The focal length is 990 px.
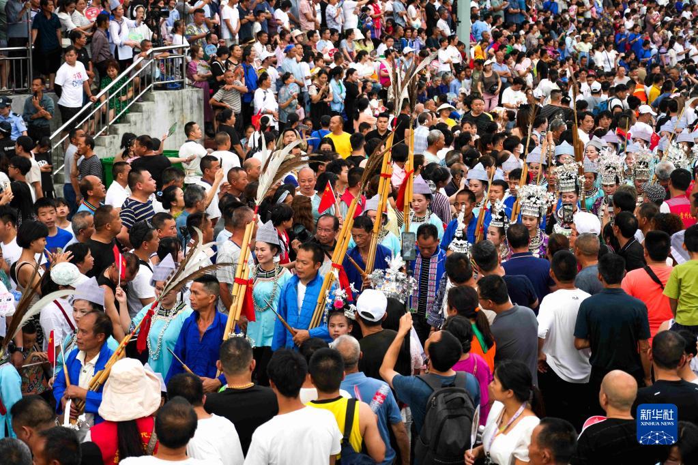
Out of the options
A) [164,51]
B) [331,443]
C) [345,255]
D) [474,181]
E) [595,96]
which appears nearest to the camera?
[331,443]

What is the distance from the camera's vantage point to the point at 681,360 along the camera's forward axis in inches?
212

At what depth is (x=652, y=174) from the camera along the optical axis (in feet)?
37.0

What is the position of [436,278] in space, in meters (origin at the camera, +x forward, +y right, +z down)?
(7.48, 0.66, 0.35)

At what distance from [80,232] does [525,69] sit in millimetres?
15658

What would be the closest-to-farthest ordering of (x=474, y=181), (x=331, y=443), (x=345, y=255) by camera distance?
(x=331, y=443) → (x=345, y=255) → (x=474, y=181)

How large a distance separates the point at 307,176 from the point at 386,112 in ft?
15.9

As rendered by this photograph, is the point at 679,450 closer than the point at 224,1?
Yes

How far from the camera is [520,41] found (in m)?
24.9

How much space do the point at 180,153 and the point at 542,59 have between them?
13.3 metres

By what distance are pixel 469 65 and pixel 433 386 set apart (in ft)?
58.9

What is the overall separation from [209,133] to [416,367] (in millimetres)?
10983

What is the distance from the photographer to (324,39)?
19.6 metres

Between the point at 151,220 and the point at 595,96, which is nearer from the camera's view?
the point at 151,220

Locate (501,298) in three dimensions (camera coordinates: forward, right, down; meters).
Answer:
(6.14, 0.94, 0.41)

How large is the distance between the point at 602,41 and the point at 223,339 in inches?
937

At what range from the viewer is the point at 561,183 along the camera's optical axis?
924 centimetres

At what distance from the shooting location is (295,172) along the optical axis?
34.5 feet

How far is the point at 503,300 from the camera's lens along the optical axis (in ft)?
20.2

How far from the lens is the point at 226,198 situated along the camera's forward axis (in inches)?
358

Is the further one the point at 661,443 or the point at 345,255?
the point at 345,255

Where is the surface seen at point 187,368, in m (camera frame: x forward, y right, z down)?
(5.96, -0.97, 0.82)

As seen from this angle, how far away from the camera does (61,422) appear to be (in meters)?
5.75
